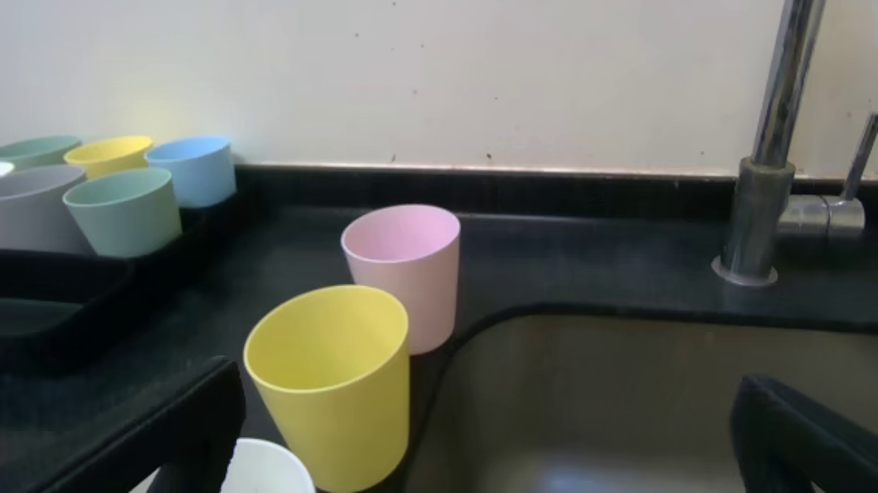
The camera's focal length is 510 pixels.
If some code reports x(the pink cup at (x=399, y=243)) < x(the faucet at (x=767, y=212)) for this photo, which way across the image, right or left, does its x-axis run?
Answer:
right
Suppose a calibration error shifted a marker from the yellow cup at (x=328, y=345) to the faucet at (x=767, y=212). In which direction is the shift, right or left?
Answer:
right
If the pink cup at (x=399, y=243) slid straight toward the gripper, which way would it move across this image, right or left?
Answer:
right
